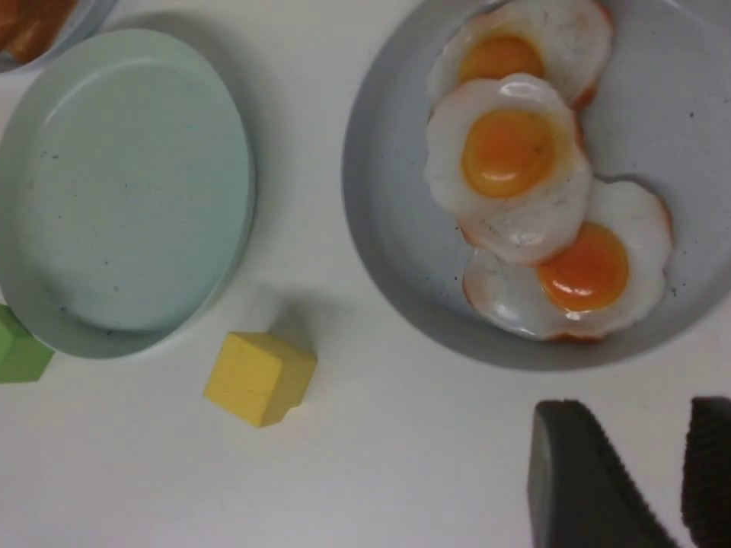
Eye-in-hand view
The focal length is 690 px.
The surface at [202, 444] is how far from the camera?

37 cm

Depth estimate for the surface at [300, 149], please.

37 cm

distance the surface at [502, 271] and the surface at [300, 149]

13 cm

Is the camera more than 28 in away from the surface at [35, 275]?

no

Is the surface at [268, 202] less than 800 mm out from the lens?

yes

